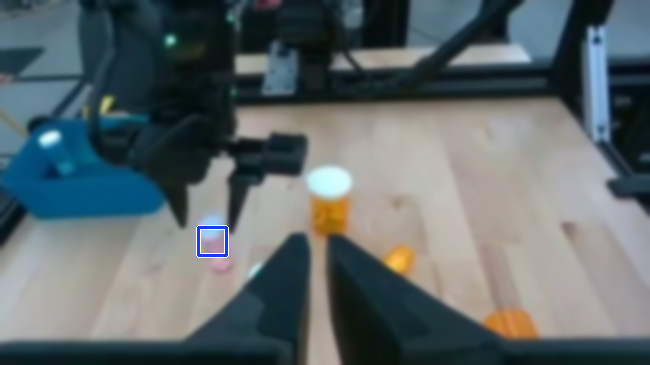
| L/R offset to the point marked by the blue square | left 7.5 cm |
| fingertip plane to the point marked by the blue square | 27.1 cm |
